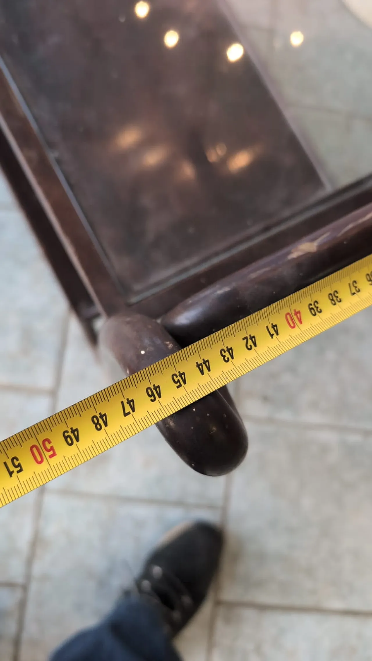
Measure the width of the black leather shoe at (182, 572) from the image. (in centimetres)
12.0

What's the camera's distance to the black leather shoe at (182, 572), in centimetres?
104.3

